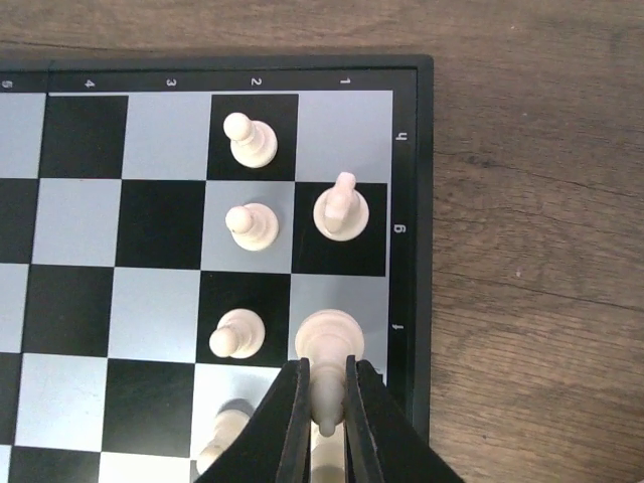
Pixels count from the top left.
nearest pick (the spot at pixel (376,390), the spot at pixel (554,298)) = the spot at pixel (376,390)
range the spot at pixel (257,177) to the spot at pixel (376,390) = 3.4 in
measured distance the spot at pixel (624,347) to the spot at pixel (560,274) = 1.3 in
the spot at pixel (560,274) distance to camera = 5.6 in
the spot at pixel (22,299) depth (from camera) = 5.5 in
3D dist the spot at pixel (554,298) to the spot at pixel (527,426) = 1.8 in
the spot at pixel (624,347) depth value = 5.4 in
